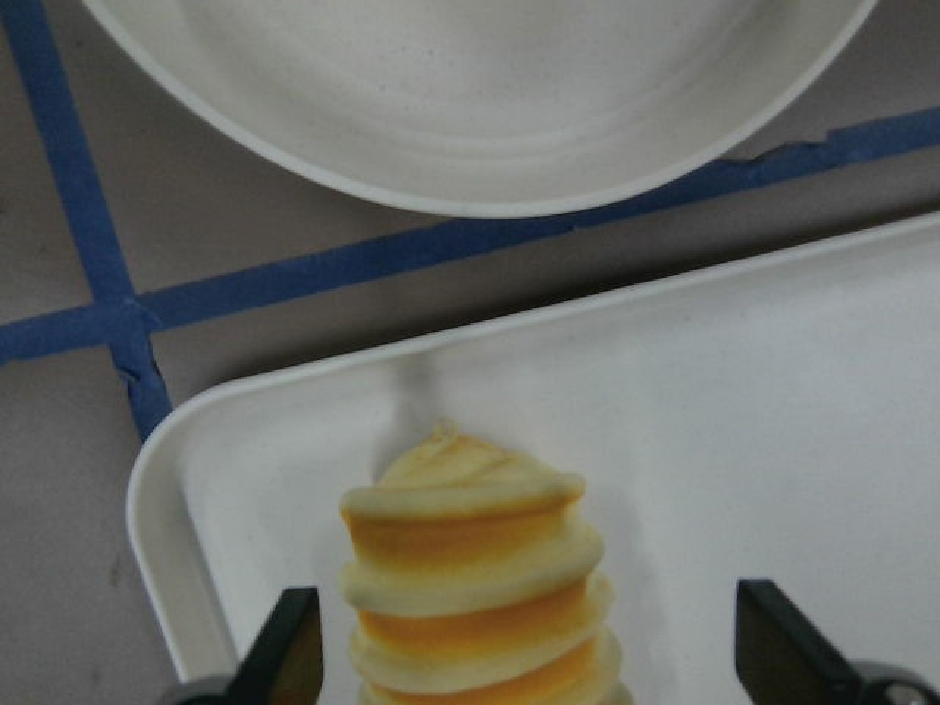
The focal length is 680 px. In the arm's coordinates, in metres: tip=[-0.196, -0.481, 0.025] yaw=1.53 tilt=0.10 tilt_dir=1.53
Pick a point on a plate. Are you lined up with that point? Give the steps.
Plate: pixel (491, 109)
Going straight down, the gripper lands at: (523, 598)
Error right in the picture ≈ -0.003 m
Error up in the picture ≈ 0.115 m
Picture right, in the arm's axes = (cos(yaw), sin(yaw)) = (cos(1.53), sin(1.53)) = (0.041, 0.999)
Picture up, in the arm's axes = (-sin(yaw), cos(yaw)) = (-0.999, 0.041)
Move = error right × picture right + error up × picture up = -0.003 × (0.041, 0.999) + 0.115 × (-0.999, 0.041) = (-0.115, 0.002) m
Goal = tip + move = (-0.196, -0.481) + (-0.115, 0.002) = (-0.311, -0.479) m
Distance to move = √((-0.115)² + 0.002²) = 0.115 m
Lined up (within 0.02 m)? 0.115 ≥ 0.02, so no
